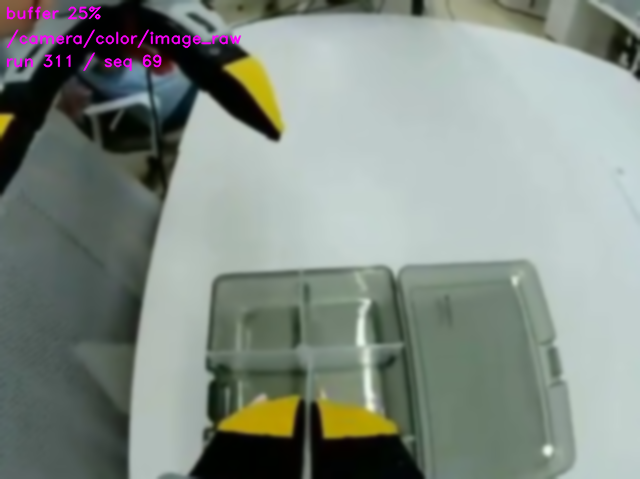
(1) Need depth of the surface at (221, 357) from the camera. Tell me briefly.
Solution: Close to 17.9 cm.
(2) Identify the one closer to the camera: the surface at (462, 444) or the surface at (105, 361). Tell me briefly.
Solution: It's the surface at (462, 444).
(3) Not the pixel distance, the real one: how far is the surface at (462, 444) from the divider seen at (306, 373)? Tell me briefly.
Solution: Around 11.5 cm, point to point.
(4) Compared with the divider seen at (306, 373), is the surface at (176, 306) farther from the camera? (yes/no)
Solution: Yes.
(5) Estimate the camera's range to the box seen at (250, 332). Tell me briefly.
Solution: It's 23.3 cm away.
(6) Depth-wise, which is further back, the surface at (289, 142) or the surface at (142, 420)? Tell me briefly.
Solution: The surface at (289, 142) is further away.
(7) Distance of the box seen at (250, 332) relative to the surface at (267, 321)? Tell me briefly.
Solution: My estimate is 1.5 cm.
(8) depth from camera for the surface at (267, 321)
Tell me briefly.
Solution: Roughly 23.7 cm.
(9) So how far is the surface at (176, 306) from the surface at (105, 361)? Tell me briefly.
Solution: 8.5 cm or so.
